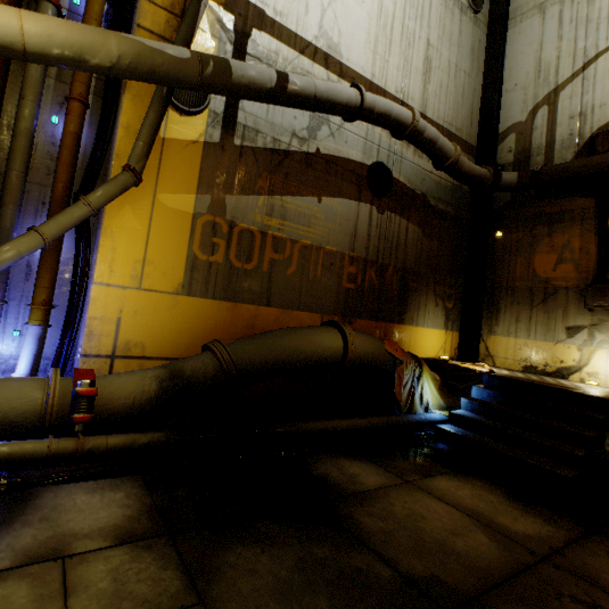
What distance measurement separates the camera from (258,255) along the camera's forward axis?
6.73 metres

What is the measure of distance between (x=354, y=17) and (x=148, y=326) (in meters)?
7.91

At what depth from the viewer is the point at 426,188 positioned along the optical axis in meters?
9.55

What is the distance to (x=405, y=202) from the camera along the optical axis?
9.10m

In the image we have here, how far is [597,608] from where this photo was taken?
3.05 metres

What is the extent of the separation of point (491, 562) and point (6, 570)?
12.2 ft

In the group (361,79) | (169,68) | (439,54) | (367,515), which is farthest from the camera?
(439,54)

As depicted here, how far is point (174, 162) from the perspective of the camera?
224 inches

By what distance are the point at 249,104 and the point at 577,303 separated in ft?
27.6

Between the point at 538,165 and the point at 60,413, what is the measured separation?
421 inches

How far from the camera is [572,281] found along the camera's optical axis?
8872 millimetres

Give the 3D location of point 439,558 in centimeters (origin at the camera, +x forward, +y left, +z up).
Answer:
(333, -114, -215)

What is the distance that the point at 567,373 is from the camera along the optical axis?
8.80m

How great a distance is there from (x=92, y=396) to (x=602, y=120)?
11.6 m

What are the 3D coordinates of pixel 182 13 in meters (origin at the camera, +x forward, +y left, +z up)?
(5.61, 2.01, 4.82)

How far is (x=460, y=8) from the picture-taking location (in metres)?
10.1

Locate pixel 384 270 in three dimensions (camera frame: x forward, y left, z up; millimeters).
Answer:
(8757, -1867, 843)

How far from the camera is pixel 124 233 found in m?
5.33

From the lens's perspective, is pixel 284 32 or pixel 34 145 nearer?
pixel 34 145

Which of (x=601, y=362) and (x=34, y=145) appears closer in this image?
(x=34, y=145)

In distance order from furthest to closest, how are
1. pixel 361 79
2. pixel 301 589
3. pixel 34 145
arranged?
pixel 361 79, pixel 34 145, pixel 301 589

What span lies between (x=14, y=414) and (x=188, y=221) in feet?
11.6

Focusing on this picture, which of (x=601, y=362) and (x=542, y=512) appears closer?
(x=542, y=512)
